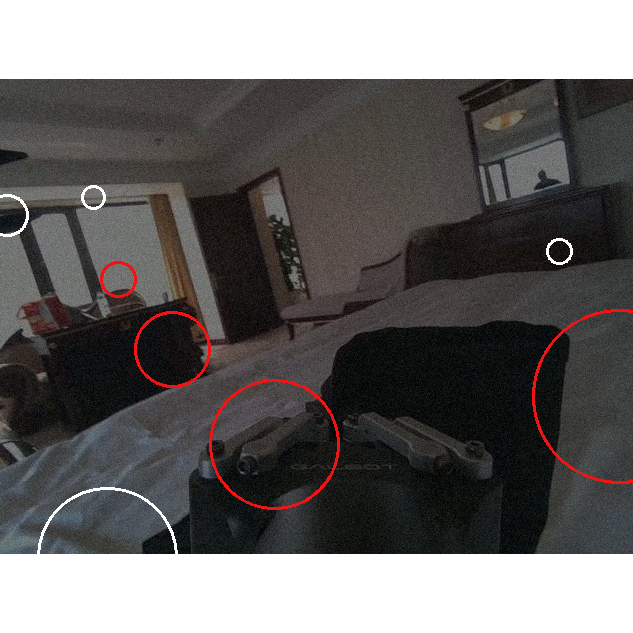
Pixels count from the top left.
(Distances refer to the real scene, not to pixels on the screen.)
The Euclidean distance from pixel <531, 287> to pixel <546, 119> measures 242 centimeters.
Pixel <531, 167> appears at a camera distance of 299 centimeters.
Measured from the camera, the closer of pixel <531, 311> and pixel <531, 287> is pixel <531, 311>.
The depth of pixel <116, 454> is 69 centimeters.
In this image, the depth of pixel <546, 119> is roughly 285 centimeters.
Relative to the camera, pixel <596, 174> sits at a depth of 277 centimeters.
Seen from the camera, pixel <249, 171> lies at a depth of 509 centimeters.
